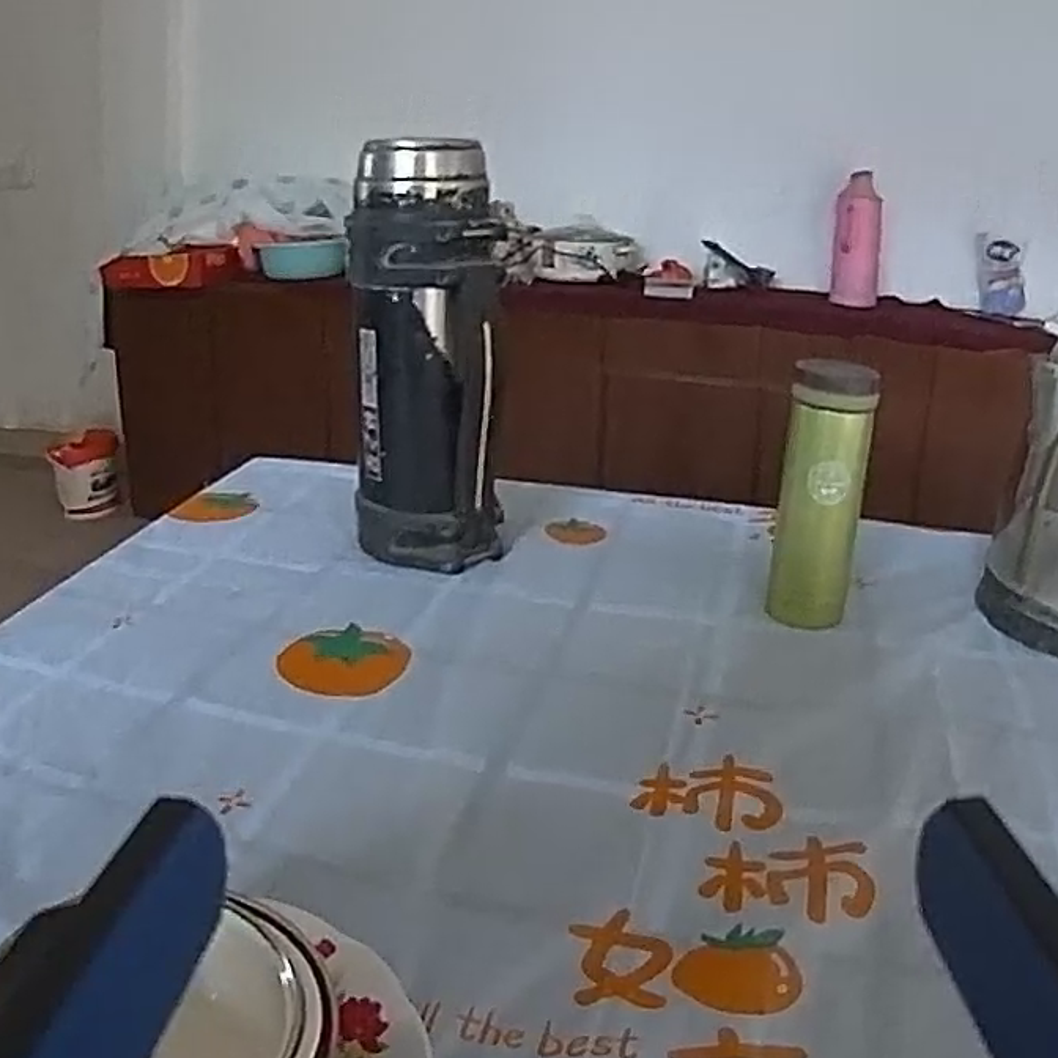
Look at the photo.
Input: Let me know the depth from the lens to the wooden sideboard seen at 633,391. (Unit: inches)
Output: ~95.2 inches
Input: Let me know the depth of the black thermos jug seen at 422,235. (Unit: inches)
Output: ~26.0 inches
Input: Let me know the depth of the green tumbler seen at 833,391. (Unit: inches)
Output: ~24.5 inches
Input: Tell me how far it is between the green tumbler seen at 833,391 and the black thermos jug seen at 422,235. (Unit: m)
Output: ~0.307 metres
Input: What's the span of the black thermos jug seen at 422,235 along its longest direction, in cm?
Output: ~32.7 centimetres
